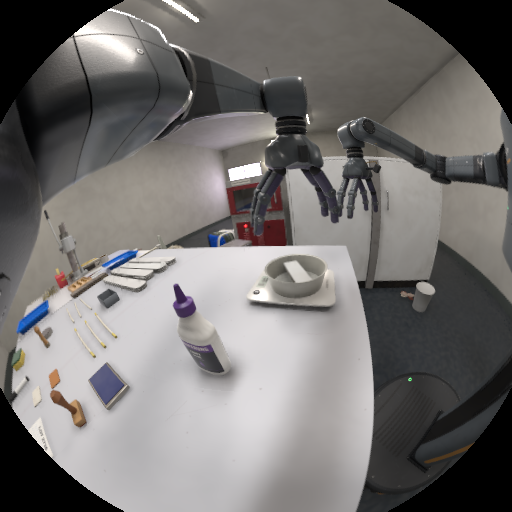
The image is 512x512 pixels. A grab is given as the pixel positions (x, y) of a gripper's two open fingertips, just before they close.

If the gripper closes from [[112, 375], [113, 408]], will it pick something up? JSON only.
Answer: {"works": false, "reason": "finger_hits_object"}

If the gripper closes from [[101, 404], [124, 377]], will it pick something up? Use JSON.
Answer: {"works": true}

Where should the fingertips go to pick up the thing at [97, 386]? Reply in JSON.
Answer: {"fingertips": [[96, 397], [120, 372]]}

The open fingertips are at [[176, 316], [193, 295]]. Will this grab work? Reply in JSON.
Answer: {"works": true}

